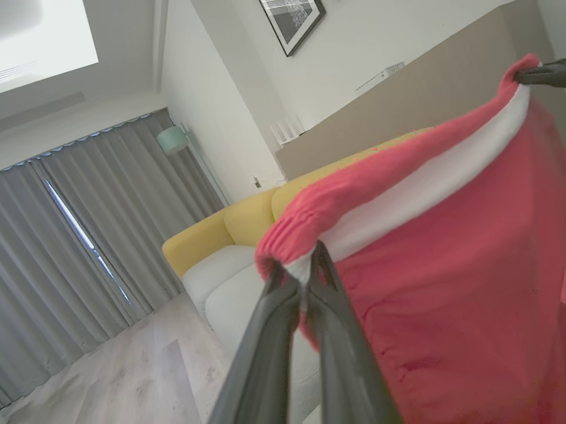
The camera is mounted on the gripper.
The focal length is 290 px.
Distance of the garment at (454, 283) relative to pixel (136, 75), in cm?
371.4 centimetres
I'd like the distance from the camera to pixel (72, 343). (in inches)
118.7 inches
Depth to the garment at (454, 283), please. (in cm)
13.0 centimetres
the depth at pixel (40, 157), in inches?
122.1 inches
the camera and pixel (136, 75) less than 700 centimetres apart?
Yes
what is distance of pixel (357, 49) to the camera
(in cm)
140.9 centimetres
